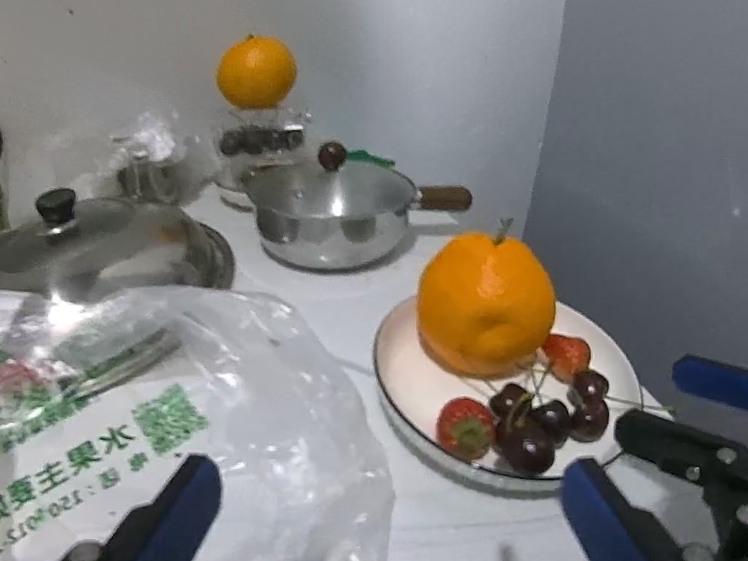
How wide does the large orange measure?
[A] 5.0cm
[B] 9.2cm
Answer: B
How far away does the large orange sit from the point where this was shot?
[A] 15.8cm
[B] 9.6cm
[C] 26.1cm
[D] 5.8cm
Answer: C
